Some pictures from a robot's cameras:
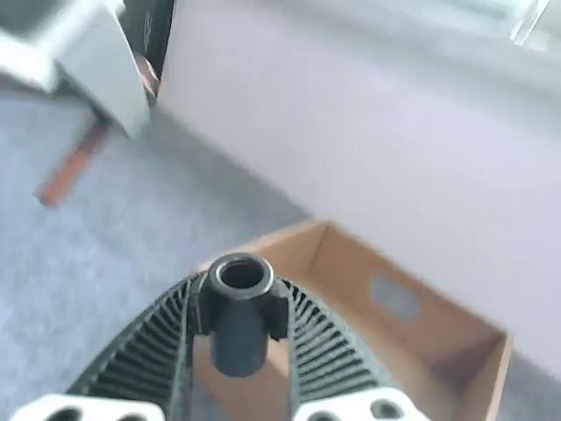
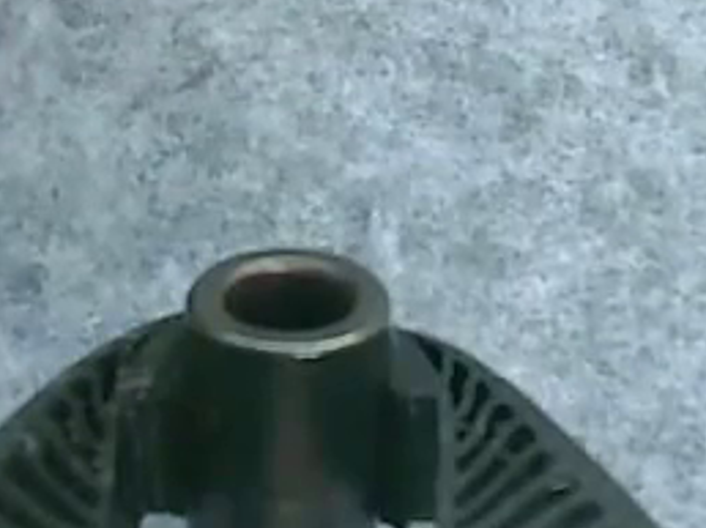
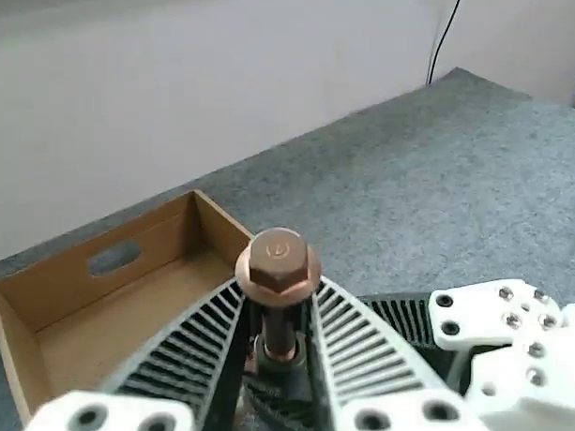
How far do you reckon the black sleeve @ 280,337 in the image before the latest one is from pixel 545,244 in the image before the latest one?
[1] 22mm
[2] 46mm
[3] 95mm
[2]

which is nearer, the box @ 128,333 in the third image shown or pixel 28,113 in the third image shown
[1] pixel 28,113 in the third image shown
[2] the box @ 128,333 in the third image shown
[2]

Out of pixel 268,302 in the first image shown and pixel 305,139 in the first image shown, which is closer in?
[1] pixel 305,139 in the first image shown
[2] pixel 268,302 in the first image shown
[2]

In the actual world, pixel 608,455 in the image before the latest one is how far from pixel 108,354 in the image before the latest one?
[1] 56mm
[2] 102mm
[1]

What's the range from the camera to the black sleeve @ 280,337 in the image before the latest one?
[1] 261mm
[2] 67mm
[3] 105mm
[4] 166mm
[3]

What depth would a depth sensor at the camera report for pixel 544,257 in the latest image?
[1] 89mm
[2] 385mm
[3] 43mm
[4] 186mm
[2]

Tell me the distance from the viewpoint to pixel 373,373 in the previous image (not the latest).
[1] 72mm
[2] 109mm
[2]

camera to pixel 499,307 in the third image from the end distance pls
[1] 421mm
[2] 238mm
[1]

